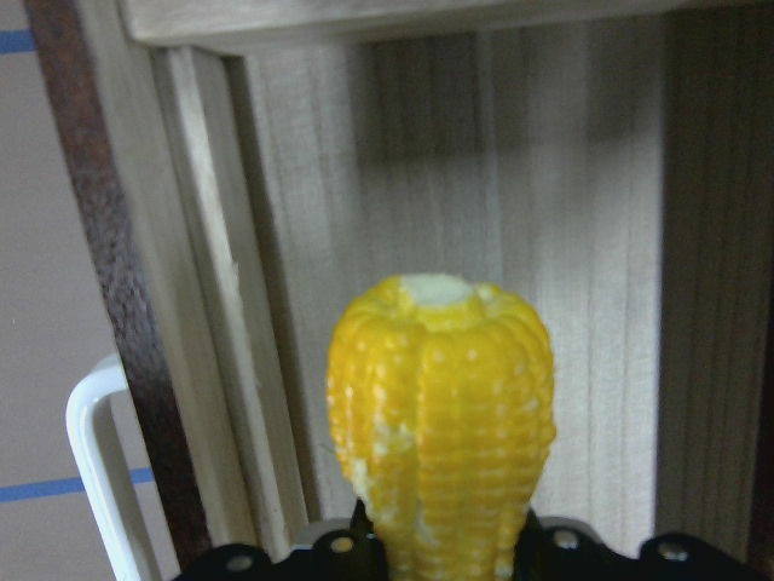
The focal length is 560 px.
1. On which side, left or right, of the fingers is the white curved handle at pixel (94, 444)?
Left, judging by the image.
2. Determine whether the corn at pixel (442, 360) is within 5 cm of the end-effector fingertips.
Nope.
